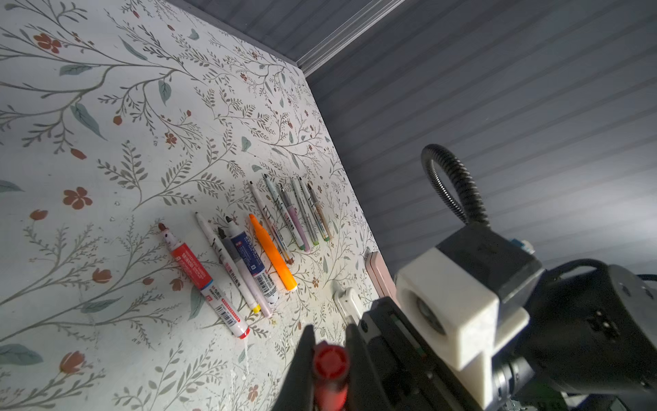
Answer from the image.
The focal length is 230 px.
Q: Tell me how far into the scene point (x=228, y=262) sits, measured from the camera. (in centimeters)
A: 26.7 cm.
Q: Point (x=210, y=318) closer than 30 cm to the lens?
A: Yes.
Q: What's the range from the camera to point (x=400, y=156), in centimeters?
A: 71.6 cm.
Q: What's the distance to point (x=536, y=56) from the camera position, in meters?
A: 0.547 m.
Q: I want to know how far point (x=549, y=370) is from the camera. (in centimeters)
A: 13.8 cm.
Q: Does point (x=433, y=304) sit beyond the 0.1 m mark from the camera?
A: No.
